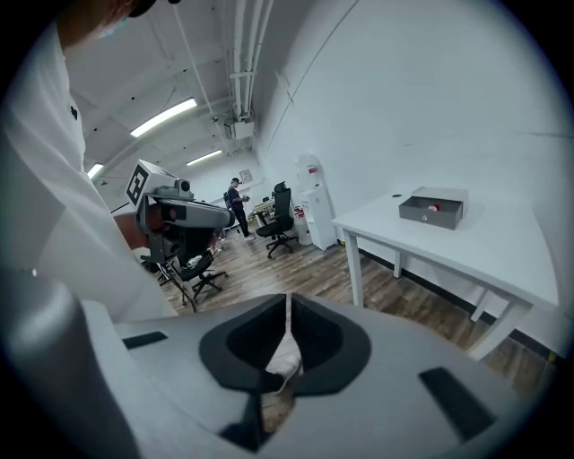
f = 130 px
[INFO] point (221, 134) z distance from camera (meters): 2.7
[INFO] closer to viewer point (175, 307) vs point (340, 294): point (340, 294)
[INFO] point (252, 165) distance from viewpoint (meters): 4.4
[INFO] point (292, 284) z-depth (meters): 1.4
[INFO] point (201, 137) depth value (meters): 2.8
